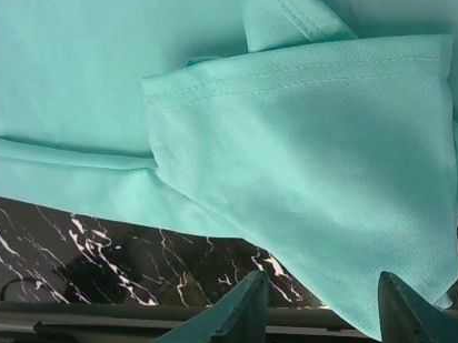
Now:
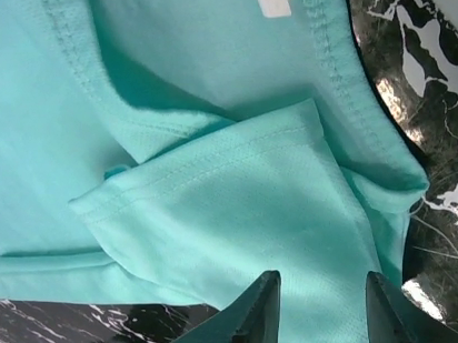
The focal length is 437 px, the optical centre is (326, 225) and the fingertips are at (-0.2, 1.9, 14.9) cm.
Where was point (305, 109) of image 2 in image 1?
[446, 41]
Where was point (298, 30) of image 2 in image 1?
out of view
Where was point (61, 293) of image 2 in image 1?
[53, 195]
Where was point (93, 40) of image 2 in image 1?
out of view
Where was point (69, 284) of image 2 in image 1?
[70, 185]
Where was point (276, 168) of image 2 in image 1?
[388, 95]
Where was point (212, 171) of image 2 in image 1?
[322, 81]
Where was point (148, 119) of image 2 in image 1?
[295, 1]
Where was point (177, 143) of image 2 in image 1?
[298, 42]
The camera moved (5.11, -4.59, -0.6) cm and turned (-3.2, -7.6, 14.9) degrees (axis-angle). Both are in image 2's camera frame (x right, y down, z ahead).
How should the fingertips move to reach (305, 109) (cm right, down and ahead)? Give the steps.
Match in image 1: (446, 41)
Lens distortion: small
Corrected for the turn = (446, 41) rotated by (3.2, 7.6, -14.9) degrees = (455, -31)
Shift in x = 455 − 305 = 150 px
Pixels from centre = 455 − 326 = 129 px
Depth = (focal length × move right − pixels from centre × move ahead) ÷ shift = (437 × 5.11 − 129 × (-0.6)) ÷ 150 = (2233.07 − (-77.4)) ÷ 150 = 2310.47 ÷ 150 = 15.4 cm
Right of the camera = (x − centre x) × depth ÷ focal length = (305 − 326) × 15.4 ÷ 437 = -0.7 cm
Down from the camera = (y − centre y) × depth ÷ focal length = (109 − 225) × 15.4 ÷ 437 = -4.1 cm
From the fingertips = (right, down, depth) − fingertips = (-0.7, -4.1, 15.4) − (-0.2, 1.9, 14.9) = (-0.5, -6.0, 0.5) cm
If I closed now, would that point be between the fingertips? no
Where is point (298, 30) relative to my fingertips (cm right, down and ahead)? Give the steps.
Match in image 1: out of view, so can't triangulate
Estimated depth ≈ 14.1 cm
Right of the camera = (x − centre x) × depth ÷ focal length = (298 − 326) × 14.1 ÷ 437 = -0.9 cm
Down from the camera = (y − centre y) × depth ÷ focal length = (30 − 225) × 14.1 ÷ 437 = -6.3 cm
From the fingertips = (right, down, depth) − fingertips = (-0.9, -6.3, 14.1) − (-0.2, 1.9, 14.9) = (-0.7, -8.2, -0.8) cm
If I closed now, would that point be between the fingertips? no
